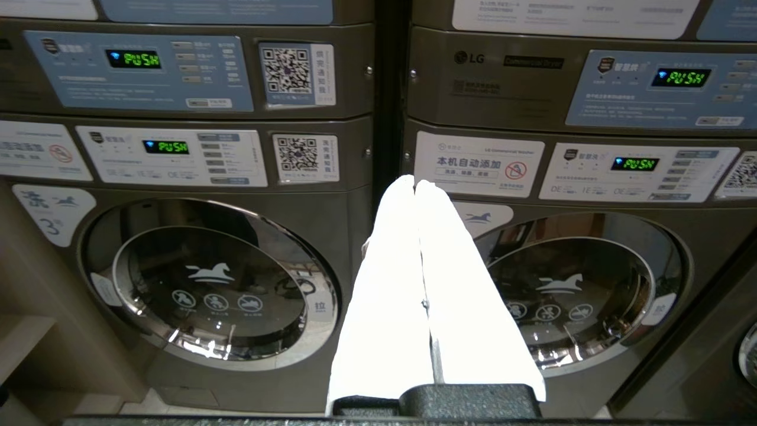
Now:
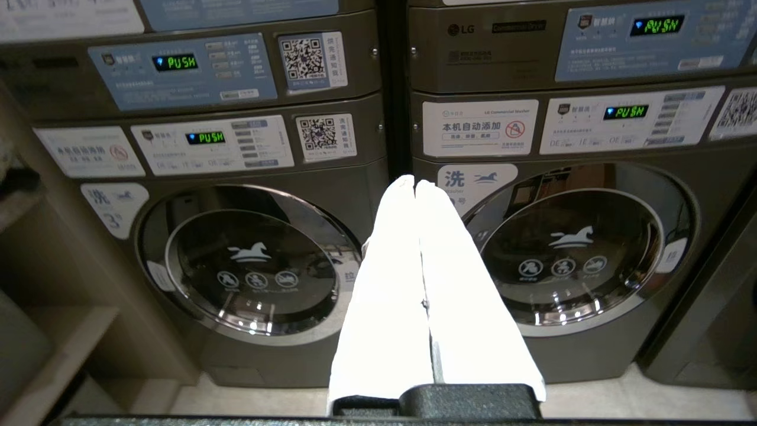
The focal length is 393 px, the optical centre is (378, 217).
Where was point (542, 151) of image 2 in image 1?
[541, 196]
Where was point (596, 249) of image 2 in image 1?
[583, 297]
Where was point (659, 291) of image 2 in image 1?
[641, 342]
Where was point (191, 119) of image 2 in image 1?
[150, 124]
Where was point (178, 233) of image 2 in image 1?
[129, 246]
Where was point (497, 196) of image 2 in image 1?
[487, 237]
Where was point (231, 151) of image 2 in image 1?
[195, 164]
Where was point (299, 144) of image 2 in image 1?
[275, 164]
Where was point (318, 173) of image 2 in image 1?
[294, 196]
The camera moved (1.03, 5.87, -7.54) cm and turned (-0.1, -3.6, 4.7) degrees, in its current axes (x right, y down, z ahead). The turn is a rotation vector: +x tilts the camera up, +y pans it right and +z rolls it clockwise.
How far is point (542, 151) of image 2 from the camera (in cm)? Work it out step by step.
In image 1: (541, 196)
Lens distortion: small
With the camera's turn undone = (541, 196) rotated by (0.1, 3.6, -4.7) degrees = (568, 180)
Parallax in y = 180 - 151 = 29 px
Pixels from centre = 180 - 217 = -37 px
Depth = (focal length * move down - pixels from centre * move ahead) / parallax = (393 * 5.87 - (-37) * (-7.54)) / 29 = (2306.91 - 278.98) / 29 = 2027.93 / 29 = 69.9 cm
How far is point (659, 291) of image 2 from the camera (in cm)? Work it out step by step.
In image 1: (641, 342)
Lens distortion: small
With the camera's turn undone = (641, 342) rotated by (0.1, 3.6, -4.7) degrees = (688, 323)
Parallax in y = 323 - 291 = 32 px
Pixels from centre = 323 - 217 = 106 px
Depth = (focal length * move down - pixels from centre * move ahead) / parallax = (393 * 5.87 - 106 * (-7.54)) / 32 = (2306.91 - (-799.24)) / 32 = 3106.15 / 32 = 97.1 cm
